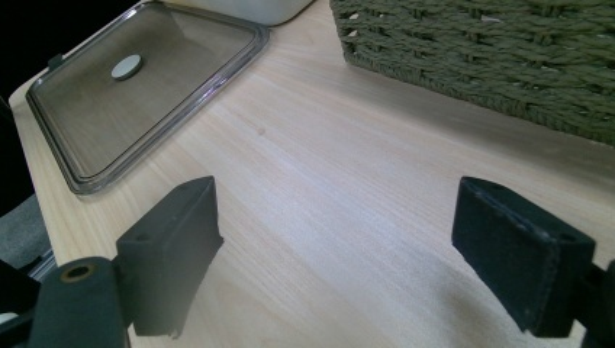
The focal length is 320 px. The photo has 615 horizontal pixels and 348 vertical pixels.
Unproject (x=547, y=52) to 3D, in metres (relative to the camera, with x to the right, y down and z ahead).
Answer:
(0.095, -0.047, 0.123)

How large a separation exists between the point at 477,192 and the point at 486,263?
0.019 meters

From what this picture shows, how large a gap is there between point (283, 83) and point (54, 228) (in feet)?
0.637

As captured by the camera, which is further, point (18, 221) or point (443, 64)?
point (18, 221)

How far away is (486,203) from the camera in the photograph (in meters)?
0.080

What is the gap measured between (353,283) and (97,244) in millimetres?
166

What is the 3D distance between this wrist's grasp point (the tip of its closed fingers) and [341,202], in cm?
4.8

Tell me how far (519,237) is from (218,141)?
0.189 m

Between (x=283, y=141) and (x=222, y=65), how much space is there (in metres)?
0.121

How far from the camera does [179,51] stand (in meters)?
0.319

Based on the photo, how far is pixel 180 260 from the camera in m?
0.074

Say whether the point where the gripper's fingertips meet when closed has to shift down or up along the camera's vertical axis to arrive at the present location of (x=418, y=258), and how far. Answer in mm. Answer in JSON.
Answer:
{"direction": "down", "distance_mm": 29}

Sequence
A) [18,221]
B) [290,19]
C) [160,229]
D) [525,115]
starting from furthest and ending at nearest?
[18,221], [290,19], [525,115], [160,229]

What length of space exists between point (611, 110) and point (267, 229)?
6.09 inches

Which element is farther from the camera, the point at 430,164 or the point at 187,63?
the point at 187,63

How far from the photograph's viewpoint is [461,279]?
0.122 m

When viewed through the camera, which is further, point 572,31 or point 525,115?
point 525,115

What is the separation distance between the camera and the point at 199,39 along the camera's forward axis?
0.319 m

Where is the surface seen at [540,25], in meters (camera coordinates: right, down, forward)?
(0.088, -0.056, 0.118)

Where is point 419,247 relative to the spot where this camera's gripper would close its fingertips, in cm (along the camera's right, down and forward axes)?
(3.9, 2.5, 2.2)

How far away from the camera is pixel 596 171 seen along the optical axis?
0.419ft

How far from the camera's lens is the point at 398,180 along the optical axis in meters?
0.156

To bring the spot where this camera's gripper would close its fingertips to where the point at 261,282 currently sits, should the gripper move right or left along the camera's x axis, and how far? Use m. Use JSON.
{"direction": "left", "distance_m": 0.030}

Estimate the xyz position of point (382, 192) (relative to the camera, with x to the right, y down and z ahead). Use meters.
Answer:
(0.037, 0.009, 0.155)

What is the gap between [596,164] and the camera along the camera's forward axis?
12.9cm

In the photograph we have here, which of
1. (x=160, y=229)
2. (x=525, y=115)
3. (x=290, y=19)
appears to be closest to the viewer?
(x=160, y=229)

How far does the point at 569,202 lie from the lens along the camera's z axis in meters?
0.125
